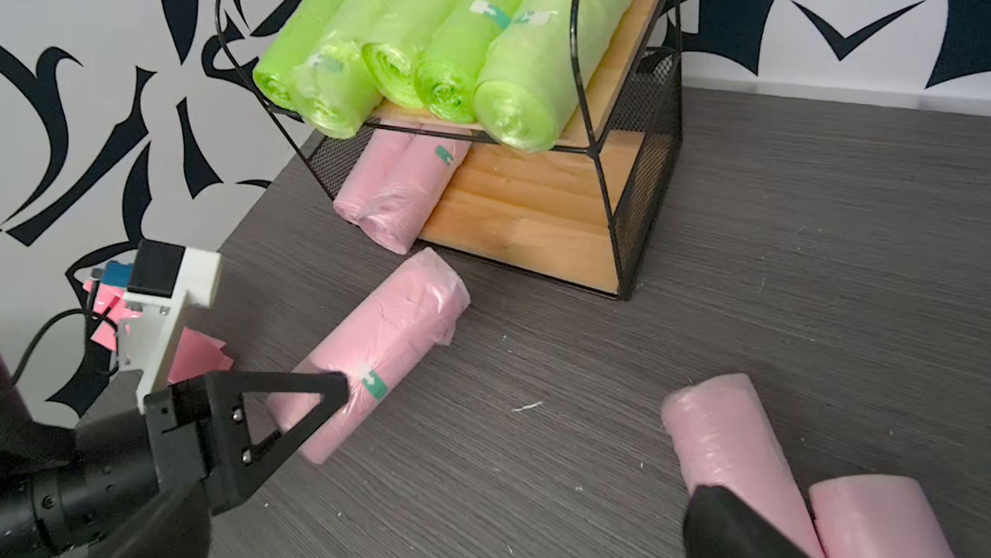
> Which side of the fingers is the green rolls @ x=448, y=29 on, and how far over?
Left 0.006 m.
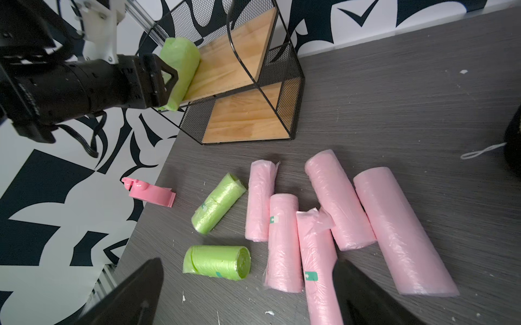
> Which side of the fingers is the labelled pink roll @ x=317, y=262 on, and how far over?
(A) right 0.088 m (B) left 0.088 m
(A) right 0.088 m
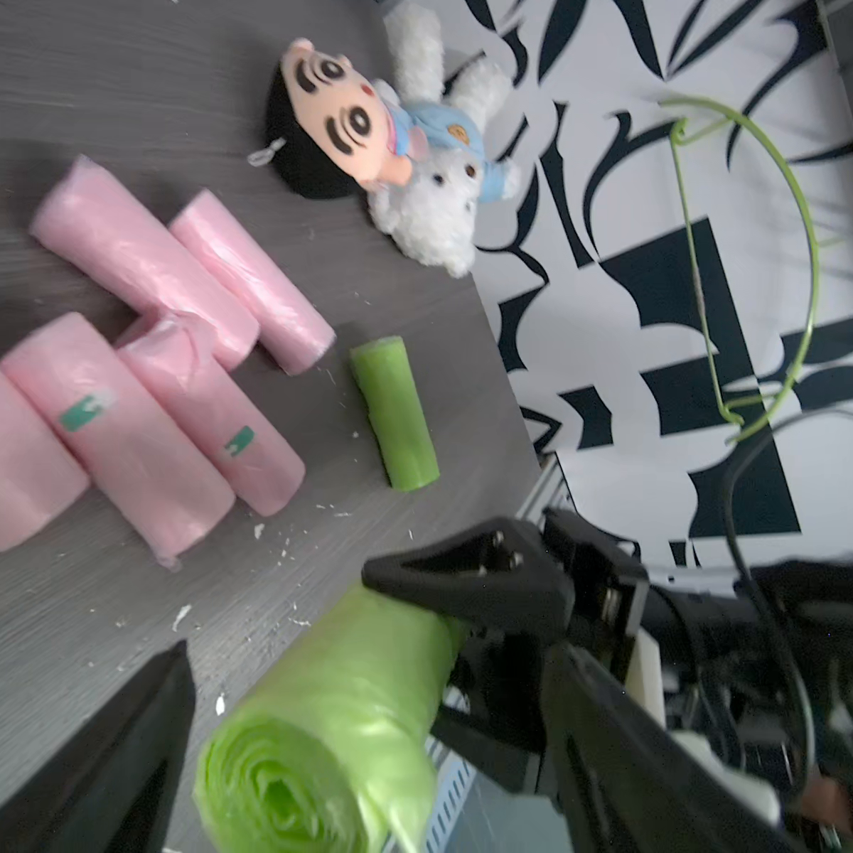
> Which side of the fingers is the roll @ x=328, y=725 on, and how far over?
Left 0.008 m.
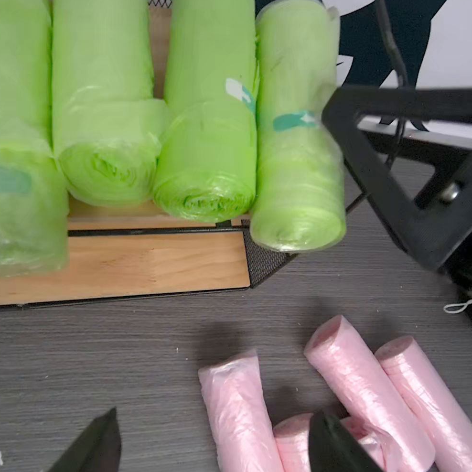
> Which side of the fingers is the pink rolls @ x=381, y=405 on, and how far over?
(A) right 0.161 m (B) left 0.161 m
(A) right 0.161 m
